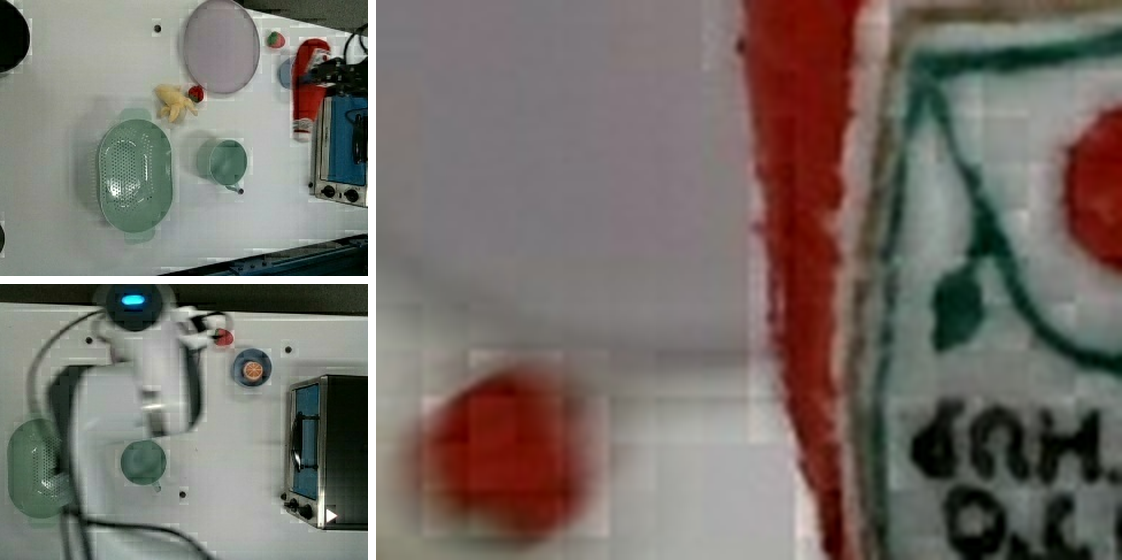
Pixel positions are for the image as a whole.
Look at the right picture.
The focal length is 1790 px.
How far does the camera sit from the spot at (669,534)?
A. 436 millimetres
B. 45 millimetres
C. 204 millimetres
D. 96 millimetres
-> A. 436 millimetres
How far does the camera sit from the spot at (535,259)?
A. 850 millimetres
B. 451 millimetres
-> B. 451 millimetres
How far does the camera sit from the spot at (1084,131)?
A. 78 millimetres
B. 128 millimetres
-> B. 128 millimetres
